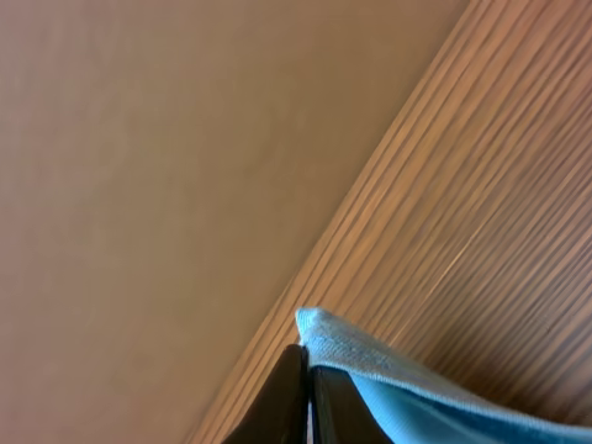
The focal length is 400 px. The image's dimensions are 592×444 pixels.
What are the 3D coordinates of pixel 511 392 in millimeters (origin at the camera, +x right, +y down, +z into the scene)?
(70, 55, 127)

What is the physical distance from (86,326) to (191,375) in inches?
2.91

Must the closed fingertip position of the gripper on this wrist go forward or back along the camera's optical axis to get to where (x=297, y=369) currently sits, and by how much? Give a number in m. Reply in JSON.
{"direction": "back", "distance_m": 0.017}

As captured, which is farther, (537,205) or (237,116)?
(237,116)

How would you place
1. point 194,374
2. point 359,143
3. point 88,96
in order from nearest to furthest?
point 88,96 < point 359,143 < point 194,374

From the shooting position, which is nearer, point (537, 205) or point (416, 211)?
point (537, 205)

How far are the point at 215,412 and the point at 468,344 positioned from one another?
18.3cm

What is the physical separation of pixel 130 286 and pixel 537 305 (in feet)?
0.610

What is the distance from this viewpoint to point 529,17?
166 millimetres

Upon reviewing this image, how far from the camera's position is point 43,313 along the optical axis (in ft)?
0.662

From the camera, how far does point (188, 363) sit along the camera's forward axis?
24.9 centimetres

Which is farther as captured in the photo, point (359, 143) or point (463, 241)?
point (359, 143)

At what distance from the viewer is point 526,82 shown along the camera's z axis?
0.519 feet

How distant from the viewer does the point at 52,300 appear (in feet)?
0.657

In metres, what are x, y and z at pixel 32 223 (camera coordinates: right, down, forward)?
(-0.118, 0.001, 0.181)

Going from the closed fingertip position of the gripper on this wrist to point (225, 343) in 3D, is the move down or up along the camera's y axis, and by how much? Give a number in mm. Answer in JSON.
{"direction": "down", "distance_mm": 42}

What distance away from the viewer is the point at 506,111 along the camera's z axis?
161mm

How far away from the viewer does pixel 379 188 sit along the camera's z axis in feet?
0.679

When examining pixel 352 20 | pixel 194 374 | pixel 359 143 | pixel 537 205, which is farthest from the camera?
pixel 194 374

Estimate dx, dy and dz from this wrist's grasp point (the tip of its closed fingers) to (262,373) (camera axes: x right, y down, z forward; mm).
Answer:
(-22, 54, 140)

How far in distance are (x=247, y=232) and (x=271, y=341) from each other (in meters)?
0.068

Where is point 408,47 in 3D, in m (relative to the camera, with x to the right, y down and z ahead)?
(0.058, -0.090, 0.203)

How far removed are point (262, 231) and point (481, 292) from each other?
0.120m

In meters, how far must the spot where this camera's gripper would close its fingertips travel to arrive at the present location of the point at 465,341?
0.078

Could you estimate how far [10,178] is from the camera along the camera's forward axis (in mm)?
170

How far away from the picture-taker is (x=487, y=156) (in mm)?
162

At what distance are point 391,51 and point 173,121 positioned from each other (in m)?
0.114
